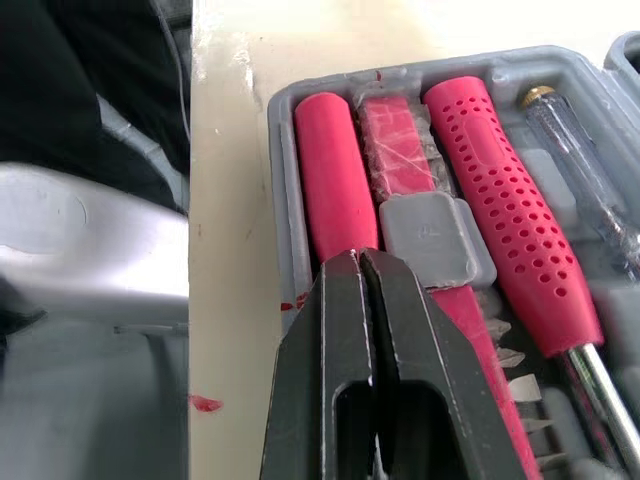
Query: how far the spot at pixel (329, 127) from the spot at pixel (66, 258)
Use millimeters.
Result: ~199 millimeters
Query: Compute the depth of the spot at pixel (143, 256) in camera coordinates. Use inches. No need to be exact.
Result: ~11 inches
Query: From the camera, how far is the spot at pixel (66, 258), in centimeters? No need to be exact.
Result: ~23 centimeters
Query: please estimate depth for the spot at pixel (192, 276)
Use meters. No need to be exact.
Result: ~0.12 meters
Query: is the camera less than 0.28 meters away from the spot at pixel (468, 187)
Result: Yes
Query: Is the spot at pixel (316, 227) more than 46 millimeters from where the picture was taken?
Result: Yes
